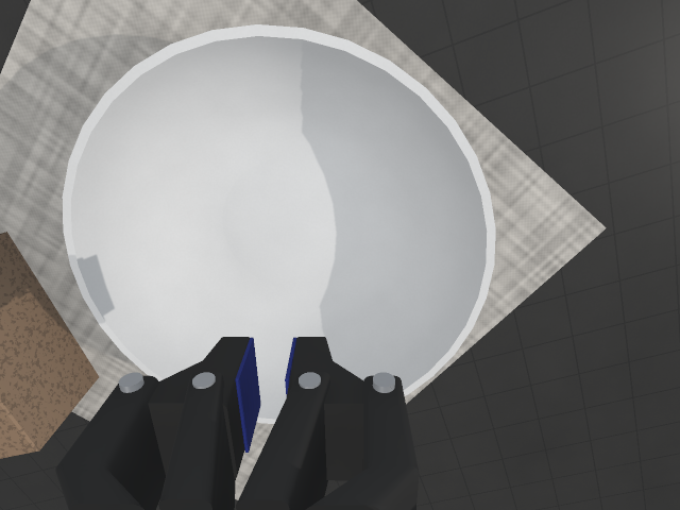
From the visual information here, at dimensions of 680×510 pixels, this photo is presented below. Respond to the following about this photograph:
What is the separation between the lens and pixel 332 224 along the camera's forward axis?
19.1cm

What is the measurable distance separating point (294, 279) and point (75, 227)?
0.295ft

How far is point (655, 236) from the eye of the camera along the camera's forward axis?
193 mm

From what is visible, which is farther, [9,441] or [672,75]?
[9,441]

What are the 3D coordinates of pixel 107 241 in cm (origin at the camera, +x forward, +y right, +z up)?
(17.0, -9.0, 0.5)

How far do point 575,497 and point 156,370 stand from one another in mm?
253

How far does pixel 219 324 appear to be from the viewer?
202 millimetres

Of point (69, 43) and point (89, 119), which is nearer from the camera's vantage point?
point (89, 119)

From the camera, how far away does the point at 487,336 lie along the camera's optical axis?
218 millimetres

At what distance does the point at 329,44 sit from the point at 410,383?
0.129 m

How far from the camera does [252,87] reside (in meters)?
0.156

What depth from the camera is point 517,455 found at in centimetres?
25.0

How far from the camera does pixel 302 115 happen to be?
168 millimetres

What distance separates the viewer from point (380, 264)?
0.645ft

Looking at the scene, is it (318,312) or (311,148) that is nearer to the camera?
(311,148)

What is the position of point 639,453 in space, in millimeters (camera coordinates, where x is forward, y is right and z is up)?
(246, 169, -112)

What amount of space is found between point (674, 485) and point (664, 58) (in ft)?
0.785

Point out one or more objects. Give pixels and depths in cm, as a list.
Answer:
- bowl (278,209): 18.9 cm
